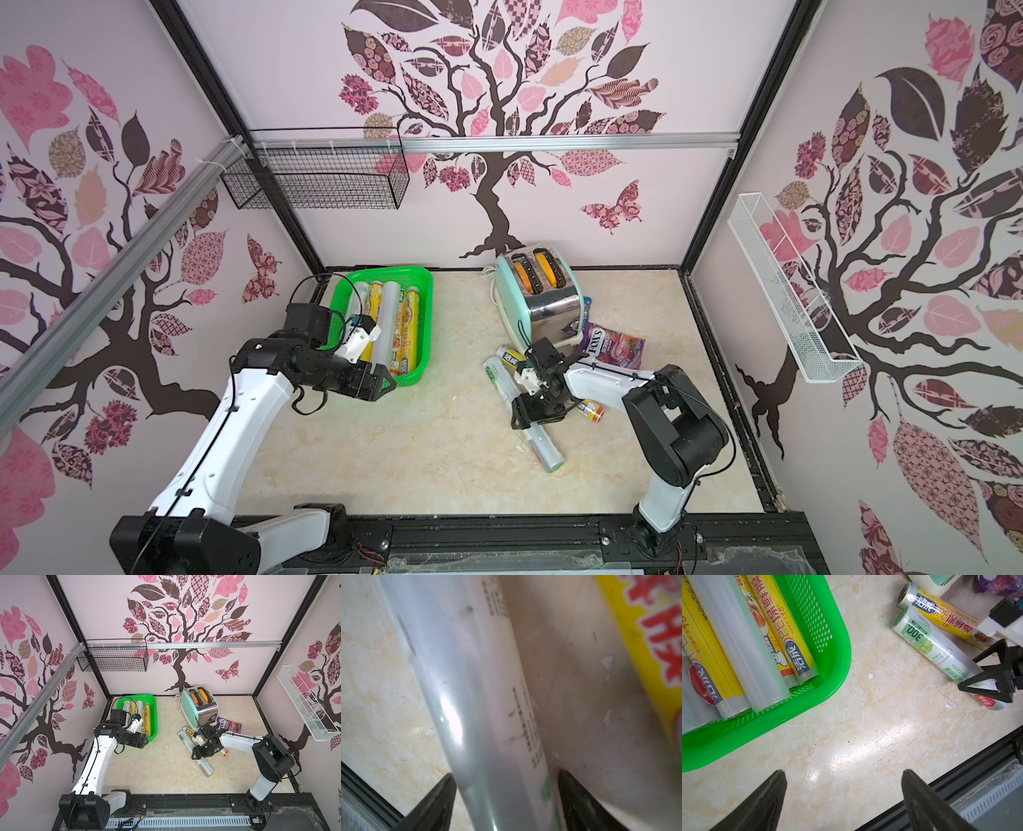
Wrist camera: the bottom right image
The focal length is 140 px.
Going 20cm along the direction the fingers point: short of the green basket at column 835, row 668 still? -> No
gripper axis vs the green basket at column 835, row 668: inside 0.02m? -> No
